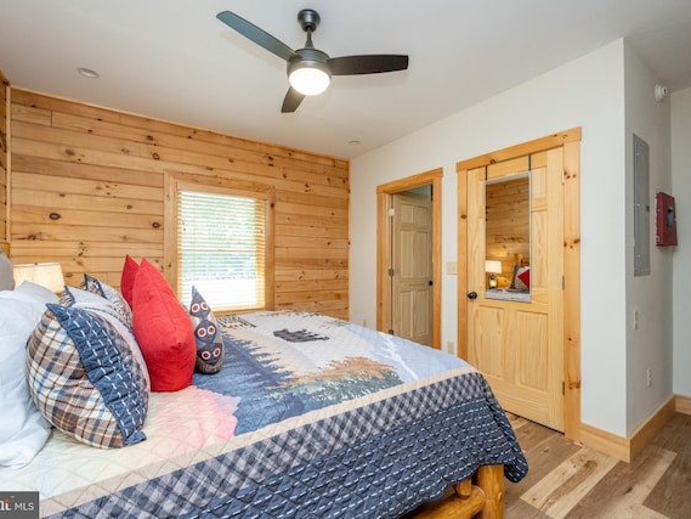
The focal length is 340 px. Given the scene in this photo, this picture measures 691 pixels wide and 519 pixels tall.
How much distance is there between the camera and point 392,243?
13.6 ft

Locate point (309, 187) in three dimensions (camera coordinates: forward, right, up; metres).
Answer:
(4.28, -0.47, 0.91)

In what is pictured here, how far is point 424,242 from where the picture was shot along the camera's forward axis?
456 cm

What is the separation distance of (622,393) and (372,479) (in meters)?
1.92

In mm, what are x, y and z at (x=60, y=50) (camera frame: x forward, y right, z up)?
(2236, -1912, 1398)

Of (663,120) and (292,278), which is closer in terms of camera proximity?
(663,120)

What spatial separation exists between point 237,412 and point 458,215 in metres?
2.64

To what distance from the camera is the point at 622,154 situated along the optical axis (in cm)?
213

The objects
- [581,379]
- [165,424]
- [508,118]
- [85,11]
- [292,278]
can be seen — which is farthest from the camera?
[292,278]

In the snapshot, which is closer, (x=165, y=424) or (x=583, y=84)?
(x=165, y=424)

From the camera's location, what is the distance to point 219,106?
9.97 ft

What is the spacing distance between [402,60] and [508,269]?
1841mm

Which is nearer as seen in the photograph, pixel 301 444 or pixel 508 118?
pixel 301 444

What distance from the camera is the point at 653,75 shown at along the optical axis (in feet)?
8.19

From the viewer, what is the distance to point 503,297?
280 cm

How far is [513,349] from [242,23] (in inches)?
112

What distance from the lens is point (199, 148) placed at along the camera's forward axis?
11.6ft

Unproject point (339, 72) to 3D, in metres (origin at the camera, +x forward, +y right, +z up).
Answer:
(1.93, -0.04, 1.07)

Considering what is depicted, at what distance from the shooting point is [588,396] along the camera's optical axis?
7.45 ft

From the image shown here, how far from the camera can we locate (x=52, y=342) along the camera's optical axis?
859mm

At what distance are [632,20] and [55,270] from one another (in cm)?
399

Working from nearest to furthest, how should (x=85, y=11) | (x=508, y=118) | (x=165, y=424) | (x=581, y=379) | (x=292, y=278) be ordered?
(x=165, y=424) < (x=85, y=11) < (x=581, y=379) < (x=508, y=118) < (x=292, y=278)

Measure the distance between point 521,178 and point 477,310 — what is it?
45.9 inches
